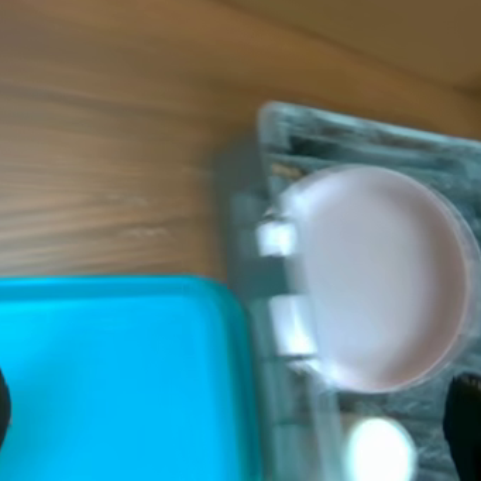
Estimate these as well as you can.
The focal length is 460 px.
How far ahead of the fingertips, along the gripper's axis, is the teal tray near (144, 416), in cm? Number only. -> 19.9
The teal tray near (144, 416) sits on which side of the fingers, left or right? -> left
